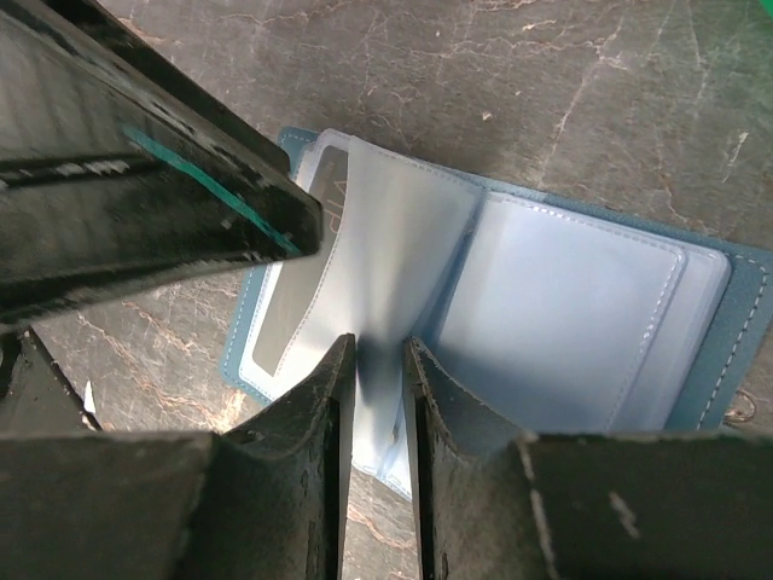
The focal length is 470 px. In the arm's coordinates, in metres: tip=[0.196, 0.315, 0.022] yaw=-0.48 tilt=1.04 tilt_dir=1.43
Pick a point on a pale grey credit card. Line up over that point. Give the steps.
Pale grey credit card: at (298, 278)
Where the gripper would land: (381, 347)
Error right in the image ~ -0.035 m
Error up in the image ~ 0.024 m
Image right, in the arm's axes = (cos(yaw), sin(yaw)) = (cos(-0.48), sin(-0.48)) = (0.887, -0.462)
Image up, in the arm's axes = (-sin(yaw), cos(yaw)) = (0.462, 0.887)
Move = error right * image right + error up * image up = -0.035 * (0.887, -0.462) + 0.024 * (0.462, 0.887) = (-0.020, 0.037) m
Goal = tip + move = (0.196, 0.315) + (-0.020, 0.037) = (0.176, 0.352) m
Length of the move = sqrt((-0.020)**2 + 0.037**2) = 0.042 m
Lined up already (within 0.02 m)? 0.042 >= 0.02, so no
